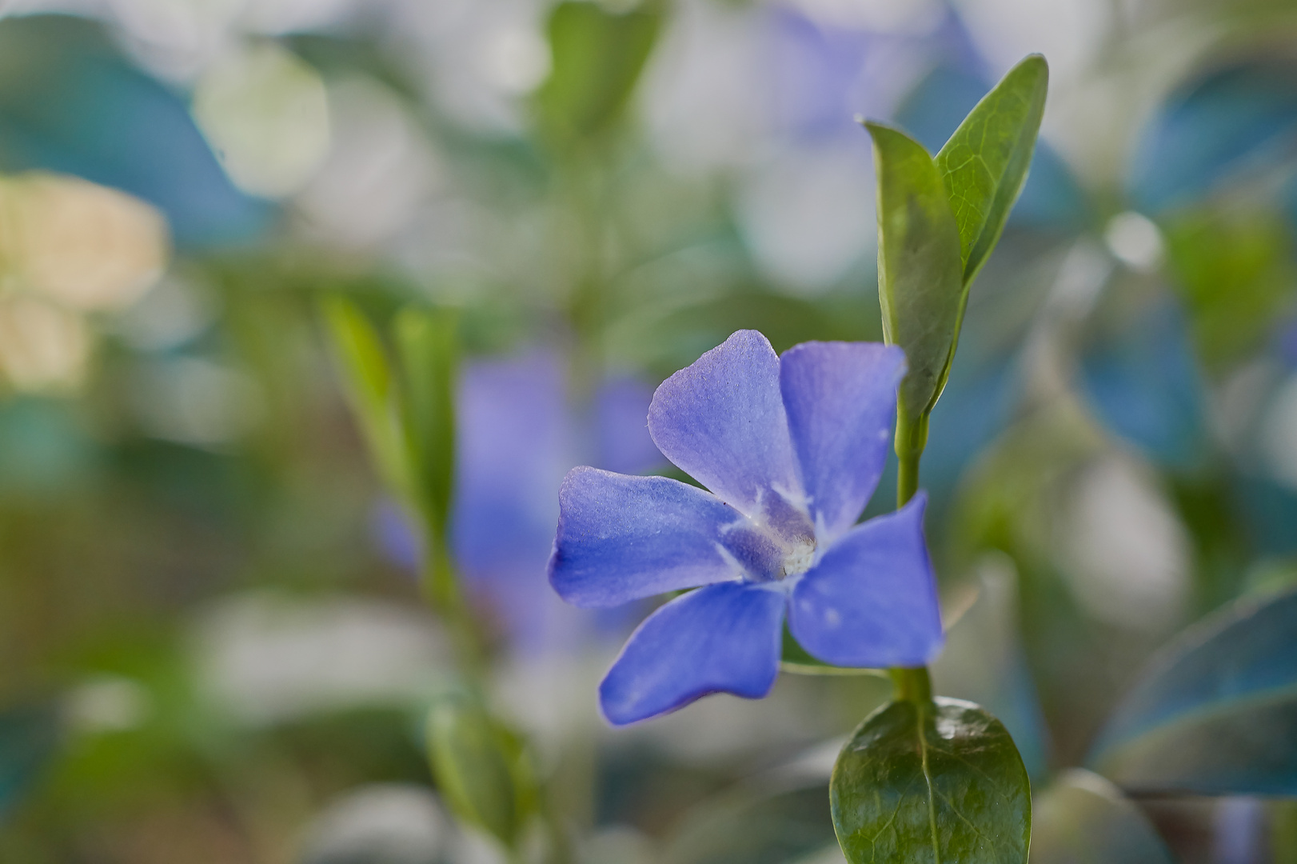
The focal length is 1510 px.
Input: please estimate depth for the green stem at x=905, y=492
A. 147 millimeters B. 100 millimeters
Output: B. 100 millimeters
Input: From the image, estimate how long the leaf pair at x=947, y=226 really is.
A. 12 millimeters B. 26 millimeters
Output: B. 26 millimeters
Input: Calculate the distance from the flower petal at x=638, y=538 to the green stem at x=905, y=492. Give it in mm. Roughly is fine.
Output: 18 millimeters
